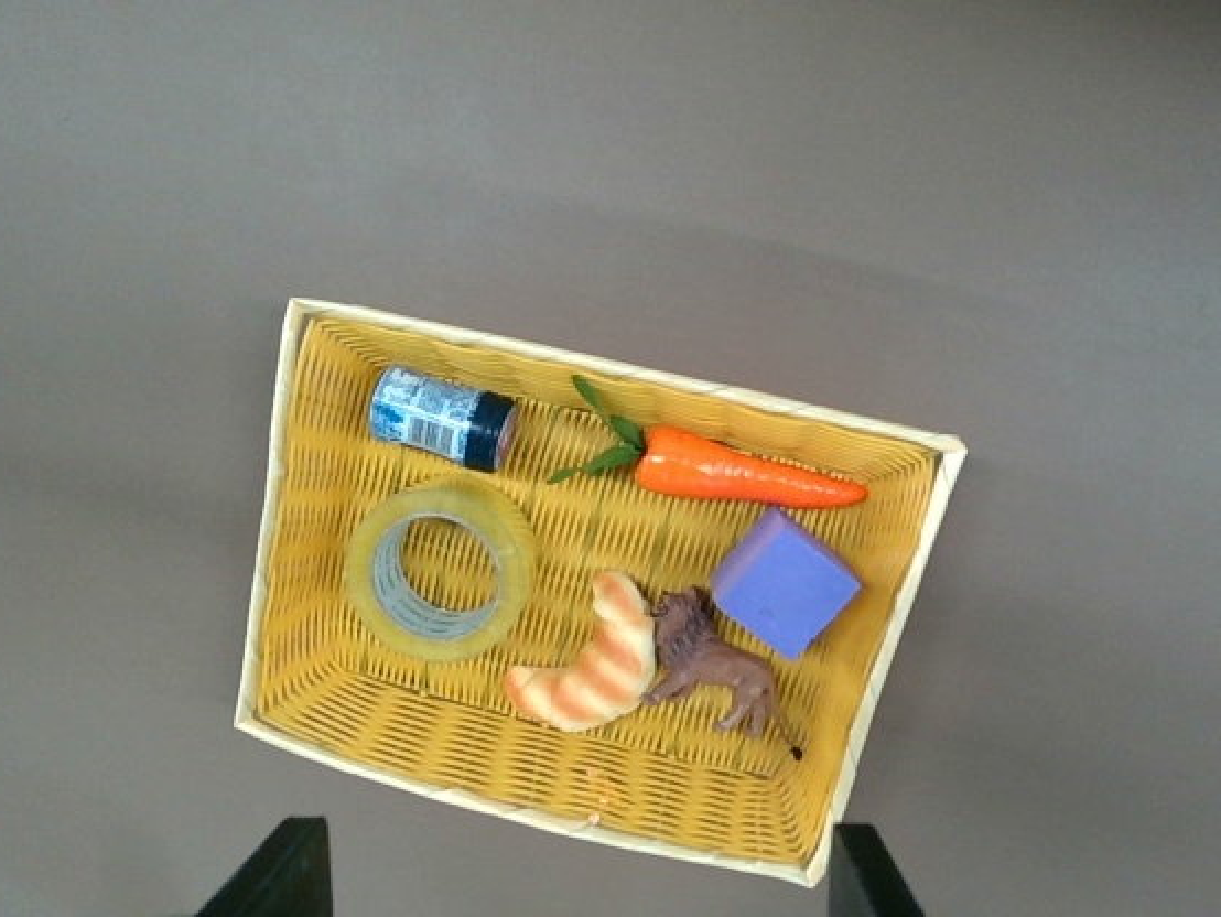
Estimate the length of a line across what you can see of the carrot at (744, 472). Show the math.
True span ≈ 15.5 cm
Opposite edges: (619, 442), (862, 500)
Span in the image = √((862 − 619)² + (500 − 442)²) = 250 px
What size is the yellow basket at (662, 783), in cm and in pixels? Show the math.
True span ≈ 38.4 cm
Opposite edges: (262, 526), (888, 664)
Span in the image = √((888 − 262)² + (664 − 526)²) = 641 px
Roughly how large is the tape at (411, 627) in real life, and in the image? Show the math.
True span ≈ 11.8 cm
Opposite edges: (361, 612), (530, 527)
Span in the image = √((530 − 361)² + (612 − 527)²) = 189 px
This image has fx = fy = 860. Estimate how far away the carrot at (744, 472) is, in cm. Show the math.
Distance from the camera = focal length × true span ÷ span in the image = 860 × 15.5 ÷ 250 = 53.3 cm
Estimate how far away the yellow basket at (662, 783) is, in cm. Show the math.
Distance from the camera = focal length × true span ÷ span in the image = 860 × 38.4 ÷ 641 = 51.5 cm
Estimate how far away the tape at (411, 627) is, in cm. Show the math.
Distance from the camera = focal length × true span ÷ span in the image = 860 × 11.8 ÷ 189 = 53.7 cm
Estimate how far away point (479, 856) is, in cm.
62.1
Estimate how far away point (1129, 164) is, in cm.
49.9
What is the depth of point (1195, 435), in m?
0.53
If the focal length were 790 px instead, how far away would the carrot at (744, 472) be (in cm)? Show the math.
Distance from the camera = focal length × true span ÷ span in the image = 790 × 15.5 ÷ 250 = 49.0 cm
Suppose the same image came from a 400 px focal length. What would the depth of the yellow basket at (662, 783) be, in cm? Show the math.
Distance from the camera = focal length × true span ÷ span in the image = 400 × 38.4 ÷ 641 = 24.0 cm
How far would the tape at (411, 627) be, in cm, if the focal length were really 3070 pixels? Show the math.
Distance from the camera = focal length × true span ÷ span in the image = 3070 × 11.8 ÷ 189 = 191.7 cm
